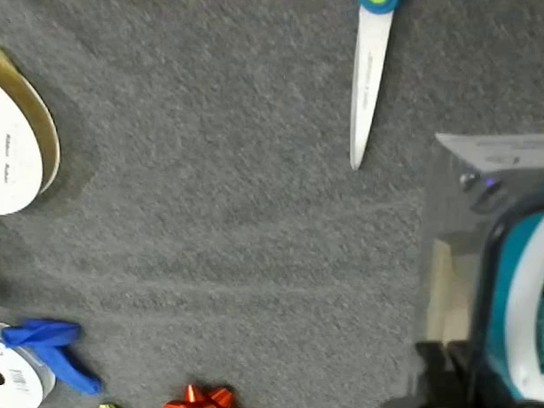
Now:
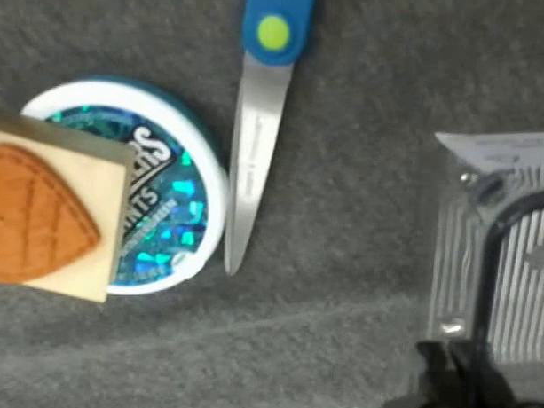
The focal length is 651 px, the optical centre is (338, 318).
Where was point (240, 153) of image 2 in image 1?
[359, 79]
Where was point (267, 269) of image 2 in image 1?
[383, 165]
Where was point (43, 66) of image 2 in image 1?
[235, 28]
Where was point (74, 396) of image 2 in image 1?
[253, 265]
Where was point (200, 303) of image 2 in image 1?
[336, 192]
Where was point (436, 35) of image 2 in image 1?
out of view
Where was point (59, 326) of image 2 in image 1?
[244, 212]
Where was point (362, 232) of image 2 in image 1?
[451, 135]
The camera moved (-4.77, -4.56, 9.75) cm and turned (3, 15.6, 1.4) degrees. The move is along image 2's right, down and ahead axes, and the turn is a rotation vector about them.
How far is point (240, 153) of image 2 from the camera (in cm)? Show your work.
In image 1: (359, 79)
Lens distortion: small
Without the rotation = (359, 79) rotated by (-3, -15.6, -1.4) degrees = (174, 112)
Parallax in x = 174 - 240 = -66 px
Pixels from centre = 174 - 338 = -164 px
Depth = (focal length * move right - pixels from centre * move ahead) / parallax = (651 * (-4.77) - (-164) * 9.75) / (-66) = (-3105.27 - (-1599)) / (-66) = -1506.27 / (-66) = 22.8 cm
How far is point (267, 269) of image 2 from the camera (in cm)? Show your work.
In image 1: (383, 165)
Lens distortion: small
Without the rotation = (383, 165) rotated by (-3, -15.6, -1.4) degrees = (201, 199)
Parallax in y = 199 - 269 = -70 px
Pixels from centre = 199 - 318 = -119 px
Depth = (focal length * move down - pixels from centre * move ahead) / parallax = (651 * (-4.56) - (-119) * 9.75) / (-70) = (-2968.56 - (-1160.25)) / (-70) = -1808.31 / (-70) = 25.8 cm
